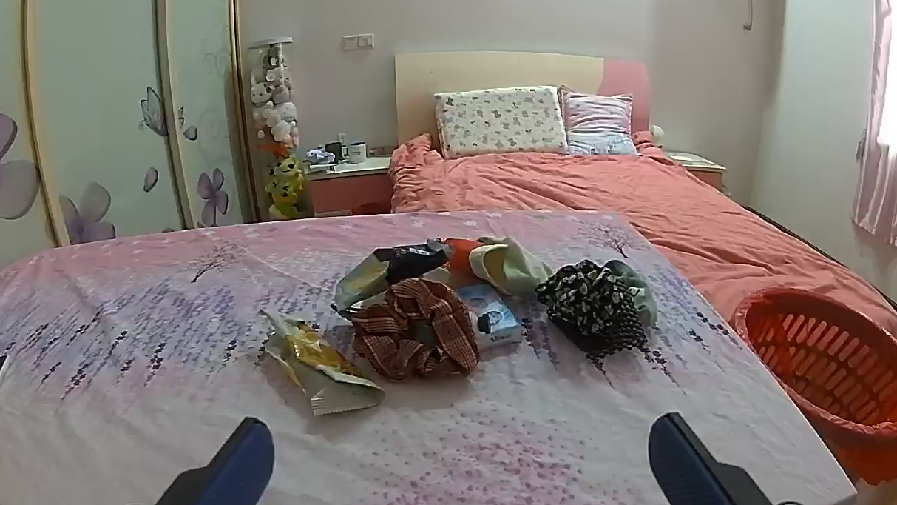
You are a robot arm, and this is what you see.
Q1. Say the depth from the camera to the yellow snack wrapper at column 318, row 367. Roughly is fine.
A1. 12 in

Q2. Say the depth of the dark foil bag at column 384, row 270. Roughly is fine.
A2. 15 in

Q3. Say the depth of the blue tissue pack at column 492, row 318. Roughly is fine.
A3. 15 in

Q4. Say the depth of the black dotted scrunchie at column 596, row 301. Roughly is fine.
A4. 14 in

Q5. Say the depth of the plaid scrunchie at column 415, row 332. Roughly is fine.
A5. 13 in

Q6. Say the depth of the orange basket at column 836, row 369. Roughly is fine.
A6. 18 in

